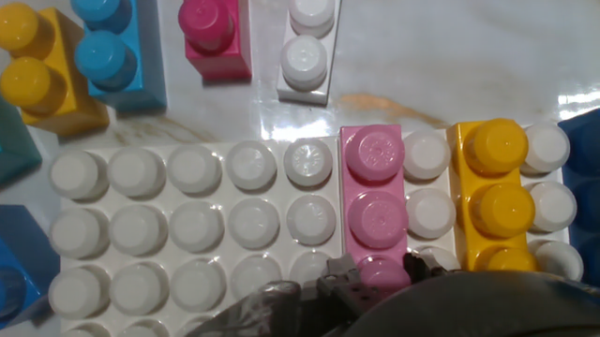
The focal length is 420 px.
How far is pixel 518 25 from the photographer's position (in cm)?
27.4

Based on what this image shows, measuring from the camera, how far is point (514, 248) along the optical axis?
216 millimetres

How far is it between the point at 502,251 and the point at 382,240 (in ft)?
0.213

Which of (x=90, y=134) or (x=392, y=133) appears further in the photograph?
(x=90, y=134)

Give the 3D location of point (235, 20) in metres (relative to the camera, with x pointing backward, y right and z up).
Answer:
(-0.237, -0.039, 0.084)

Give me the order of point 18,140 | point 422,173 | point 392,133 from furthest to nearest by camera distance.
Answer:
point 18,140, point 422,173, point 392,133

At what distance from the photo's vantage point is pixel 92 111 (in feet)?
0.827

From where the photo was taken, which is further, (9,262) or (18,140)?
(18,140)

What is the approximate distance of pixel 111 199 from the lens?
244 millimetres

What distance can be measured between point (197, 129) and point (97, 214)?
0.252 feet

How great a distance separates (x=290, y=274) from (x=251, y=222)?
3.6 centimetres

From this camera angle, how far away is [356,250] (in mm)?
205

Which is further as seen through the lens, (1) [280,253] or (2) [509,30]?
(2) [509,30]

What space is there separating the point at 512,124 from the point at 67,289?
246 mm

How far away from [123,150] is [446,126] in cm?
19.3

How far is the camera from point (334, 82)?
27.3 cm

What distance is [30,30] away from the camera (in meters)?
0.223

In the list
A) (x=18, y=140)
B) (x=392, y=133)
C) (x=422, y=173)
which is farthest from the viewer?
(x=18, y=140)

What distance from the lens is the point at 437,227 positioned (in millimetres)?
228

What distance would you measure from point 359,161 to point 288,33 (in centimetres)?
10.7

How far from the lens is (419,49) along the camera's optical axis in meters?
0.274

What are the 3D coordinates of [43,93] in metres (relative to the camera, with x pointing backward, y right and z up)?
(-0.220, -0.136, 0.040)

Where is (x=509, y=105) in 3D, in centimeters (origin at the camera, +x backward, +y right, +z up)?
(-26.9, 12.8, 4.2)
